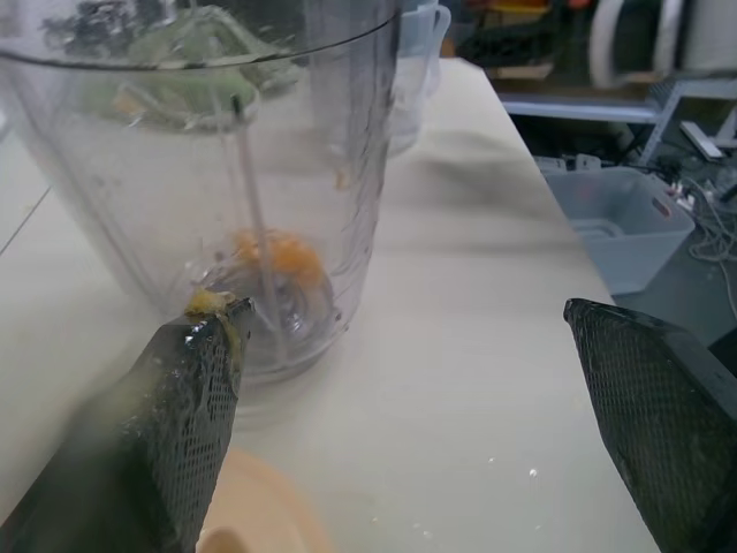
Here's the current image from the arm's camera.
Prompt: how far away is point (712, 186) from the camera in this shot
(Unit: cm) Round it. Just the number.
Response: 120

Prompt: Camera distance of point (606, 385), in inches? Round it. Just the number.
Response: 3

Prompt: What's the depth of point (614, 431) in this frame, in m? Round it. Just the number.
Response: 0.08

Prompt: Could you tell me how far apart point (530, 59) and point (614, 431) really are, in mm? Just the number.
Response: 302

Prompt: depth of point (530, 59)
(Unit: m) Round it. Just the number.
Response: 0.31

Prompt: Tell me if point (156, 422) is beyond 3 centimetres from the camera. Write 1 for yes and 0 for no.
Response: 1

